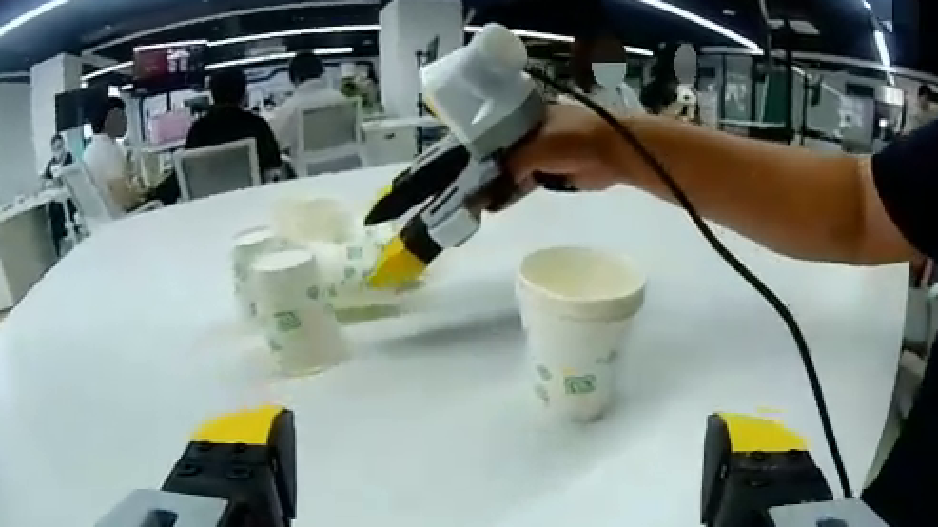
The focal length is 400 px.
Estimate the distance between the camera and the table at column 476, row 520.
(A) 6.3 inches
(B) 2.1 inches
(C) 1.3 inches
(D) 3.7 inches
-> A
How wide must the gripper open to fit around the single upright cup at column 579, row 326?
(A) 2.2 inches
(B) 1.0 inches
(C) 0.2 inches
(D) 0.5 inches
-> A
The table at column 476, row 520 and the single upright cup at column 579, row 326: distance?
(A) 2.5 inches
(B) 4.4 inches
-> B
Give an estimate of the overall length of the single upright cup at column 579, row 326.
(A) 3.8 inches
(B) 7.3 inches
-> A
